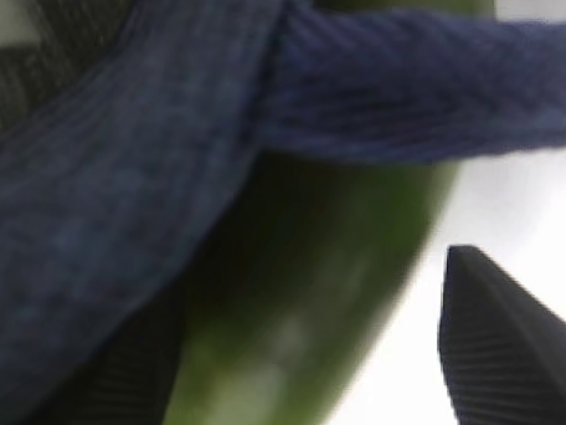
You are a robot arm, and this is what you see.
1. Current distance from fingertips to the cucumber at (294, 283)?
0.5 centimetres.
